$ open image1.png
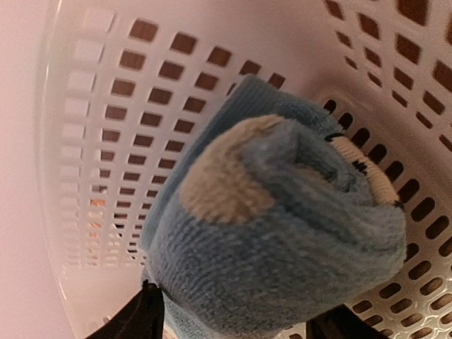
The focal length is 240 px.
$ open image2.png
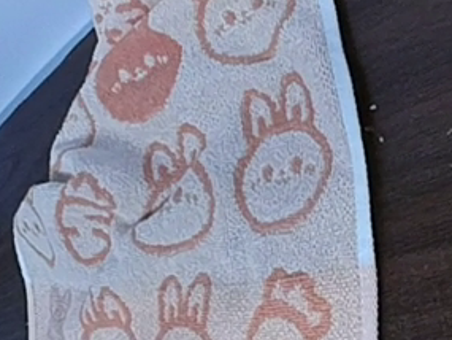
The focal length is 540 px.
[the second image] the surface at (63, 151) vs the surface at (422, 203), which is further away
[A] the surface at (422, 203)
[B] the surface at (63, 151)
[B] the surface at (63, 151)
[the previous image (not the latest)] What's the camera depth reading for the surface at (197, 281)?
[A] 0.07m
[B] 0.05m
[A] 0.07m
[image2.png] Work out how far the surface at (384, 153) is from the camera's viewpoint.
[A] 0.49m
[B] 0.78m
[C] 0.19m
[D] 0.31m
[C] 0.19m
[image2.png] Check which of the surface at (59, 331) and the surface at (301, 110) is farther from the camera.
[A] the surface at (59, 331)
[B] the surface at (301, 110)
[A] the surface at (59, 331)
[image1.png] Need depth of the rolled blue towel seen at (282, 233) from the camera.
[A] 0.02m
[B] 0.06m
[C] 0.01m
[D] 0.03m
[B] 0.06m
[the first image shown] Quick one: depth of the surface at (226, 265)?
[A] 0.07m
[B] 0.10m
[A] 0.07m
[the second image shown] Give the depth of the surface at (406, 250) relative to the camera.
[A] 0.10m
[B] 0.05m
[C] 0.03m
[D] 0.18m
[D] 0.18m
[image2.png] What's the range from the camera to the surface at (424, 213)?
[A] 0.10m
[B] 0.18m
[B] 0.18m
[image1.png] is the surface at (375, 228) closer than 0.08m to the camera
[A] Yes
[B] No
[A] Yes
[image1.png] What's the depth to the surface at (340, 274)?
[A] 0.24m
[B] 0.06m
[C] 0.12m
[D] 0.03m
[B] 0.06m
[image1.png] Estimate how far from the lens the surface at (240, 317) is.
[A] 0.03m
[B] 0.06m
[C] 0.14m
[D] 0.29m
[B] 0.06m
